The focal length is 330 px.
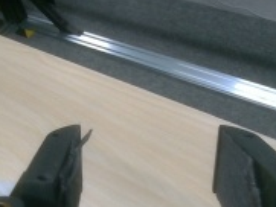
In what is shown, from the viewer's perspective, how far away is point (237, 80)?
125.3cm

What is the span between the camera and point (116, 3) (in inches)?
65.09

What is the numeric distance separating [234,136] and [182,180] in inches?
10.33

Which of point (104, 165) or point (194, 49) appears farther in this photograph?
point (194, 49)

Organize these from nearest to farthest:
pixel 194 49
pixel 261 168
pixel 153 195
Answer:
pixel 261 168 < pixel 153 195 < pixel 194 49

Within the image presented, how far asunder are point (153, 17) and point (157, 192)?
131.1 centimetres

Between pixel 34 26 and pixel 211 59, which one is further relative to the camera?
pixel 34 26

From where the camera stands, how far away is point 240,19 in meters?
1.496

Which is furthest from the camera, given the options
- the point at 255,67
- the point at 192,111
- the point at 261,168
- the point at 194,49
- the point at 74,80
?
the point at 194,49

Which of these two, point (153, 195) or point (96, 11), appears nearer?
point (153, 195)

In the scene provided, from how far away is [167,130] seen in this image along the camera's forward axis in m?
0.389

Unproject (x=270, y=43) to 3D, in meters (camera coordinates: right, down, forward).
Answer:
(0.531, -0.240, 1.385)

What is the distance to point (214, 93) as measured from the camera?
1.238m

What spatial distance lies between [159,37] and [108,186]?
3.897ft

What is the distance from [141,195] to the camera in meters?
0.339

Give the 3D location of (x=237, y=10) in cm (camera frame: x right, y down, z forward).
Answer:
(44.0, -41.6, 153.9)

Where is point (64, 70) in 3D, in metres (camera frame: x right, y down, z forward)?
(-0.104, -0.046, 0.470)

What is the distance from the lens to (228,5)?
5.137 feet

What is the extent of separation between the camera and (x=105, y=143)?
384 millimetres

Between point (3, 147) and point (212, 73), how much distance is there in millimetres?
1004

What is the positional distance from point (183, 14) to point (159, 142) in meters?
1.263

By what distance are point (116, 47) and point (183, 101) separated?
393 millimetres

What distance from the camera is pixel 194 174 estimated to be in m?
0.350
